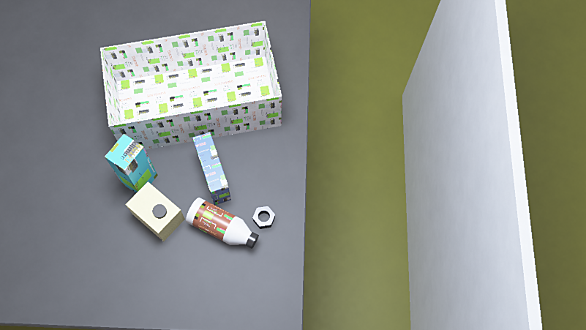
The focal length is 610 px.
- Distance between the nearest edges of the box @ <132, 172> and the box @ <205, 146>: 9.0 cm
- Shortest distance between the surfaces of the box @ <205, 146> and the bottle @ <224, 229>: 0.7 cm
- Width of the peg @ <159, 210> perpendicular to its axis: 2.7 cm
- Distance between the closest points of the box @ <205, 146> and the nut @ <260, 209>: 5.8 cm
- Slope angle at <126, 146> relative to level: 0 degrees
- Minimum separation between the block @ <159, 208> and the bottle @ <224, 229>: 1.2 cm
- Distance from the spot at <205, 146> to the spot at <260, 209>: 16.5 cm
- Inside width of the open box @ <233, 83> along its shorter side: 17.0 cm
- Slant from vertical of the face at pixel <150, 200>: 90 degrees
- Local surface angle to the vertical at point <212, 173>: 90 degrees
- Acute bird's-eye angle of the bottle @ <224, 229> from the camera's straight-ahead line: 67 degrees
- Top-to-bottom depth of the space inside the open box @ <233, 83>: 12.8 cm
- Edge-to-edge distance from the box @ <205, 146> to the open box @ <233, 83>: 2.4 cm
